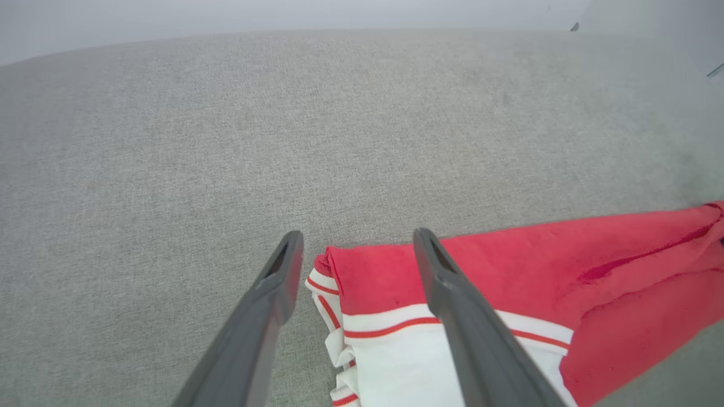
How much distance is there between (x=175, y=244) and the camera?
0.194 m

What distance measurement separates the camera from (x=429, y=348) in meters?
0.165

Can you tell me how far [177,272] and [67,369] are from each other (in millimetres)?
82

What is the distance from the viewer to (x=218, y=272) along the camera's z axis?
18.9 centimetres

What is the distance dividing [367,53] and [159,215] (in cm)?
25.6

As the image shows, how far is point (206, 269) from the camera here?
0.188m

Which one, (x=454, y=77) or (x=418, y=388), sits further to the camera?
(x=454, y=77)

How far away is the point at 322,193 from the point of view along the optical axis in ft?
0.725

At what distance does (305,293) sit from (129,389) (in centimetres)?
11.5

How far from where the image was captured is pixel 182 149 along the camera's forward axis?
0.227m

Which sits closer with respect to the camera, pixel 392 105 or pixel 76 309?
pixel 76 309

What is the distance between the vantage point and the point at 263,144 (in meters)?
0.236

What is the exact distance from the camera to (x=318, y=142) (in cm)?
24.3

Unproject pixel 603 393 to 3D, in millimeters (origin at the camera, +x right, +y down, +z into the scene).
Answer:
(174, 143, 189)

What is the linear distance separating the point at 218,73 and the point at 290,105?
0.281 feet

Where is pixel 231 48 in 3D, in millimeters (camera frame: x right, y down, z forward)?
(-137, -155, 295)

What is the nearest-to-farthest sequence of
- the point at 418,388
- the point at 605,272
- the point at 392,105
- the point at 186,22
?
1. the point at 418,388
2. the point at 605,272
3. the point at 392,105
4. the point at 186,22

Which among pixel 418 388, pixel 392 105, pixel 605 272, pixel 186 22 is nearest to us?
pixel 418 388

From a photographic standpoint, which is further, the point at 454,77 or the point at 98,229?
the point at 454,77

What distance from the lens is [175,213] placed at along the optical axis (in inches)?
7.99

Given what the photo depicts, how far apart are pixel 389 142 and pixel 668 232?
25.3cm

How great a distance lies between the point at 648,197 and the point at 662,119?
6.15 inches

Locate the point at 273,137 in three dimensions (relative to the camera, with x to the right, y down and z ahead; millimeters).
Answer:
(-75, -49, 241)
